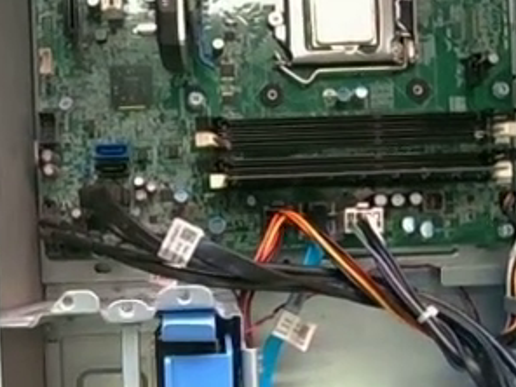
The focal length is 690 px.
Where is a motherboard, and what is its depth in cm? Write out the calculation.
Position in the image: (274, 28)
Edge pixels: (37, 51), (511, 51)
Size in pixels = 511 - 37 = 474 px
True size: about 24.4 cm
Distance = focal length * true size / size in pixels = 690 * 24.4 / 474 = 35.5 cm
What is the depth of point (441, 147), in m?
0.353
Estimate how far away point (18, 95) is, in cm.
32.0
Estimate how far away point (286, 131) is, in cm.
34.6
